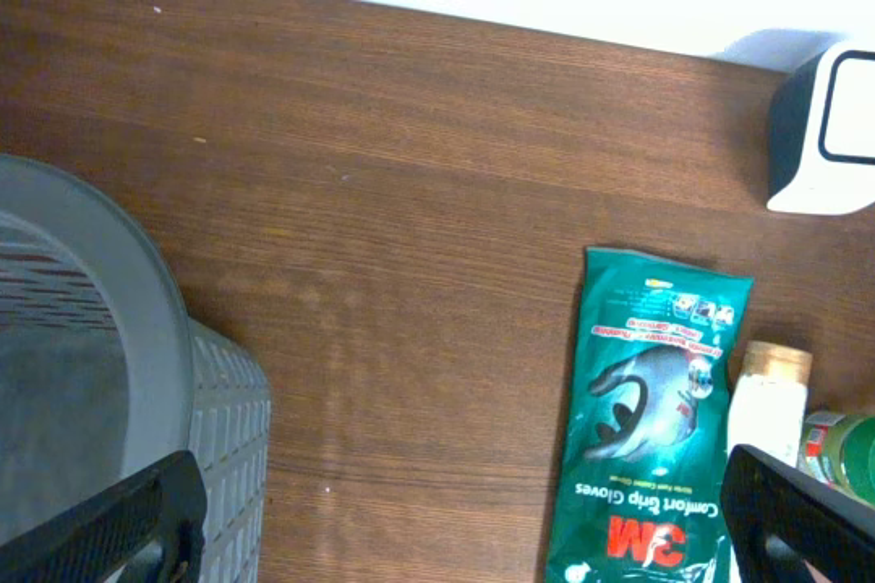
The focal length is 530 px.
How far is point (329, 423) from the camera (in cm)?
42.1
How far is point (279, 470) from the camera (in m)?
0.411
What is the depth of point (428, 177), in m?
0.460
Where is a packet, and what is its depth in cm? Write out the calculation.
Position in the image: (639, 531)
Opposite edges: (570, 414), (725, 427)
Apparent size = √((725 − 570)² + (427 − 414)²) = 156 px
Real size ≈ 12.6 cm
Depth = focal length × real size ÷ apparent size = 530 × 12.6 ÷ 156 = 42.8 cm
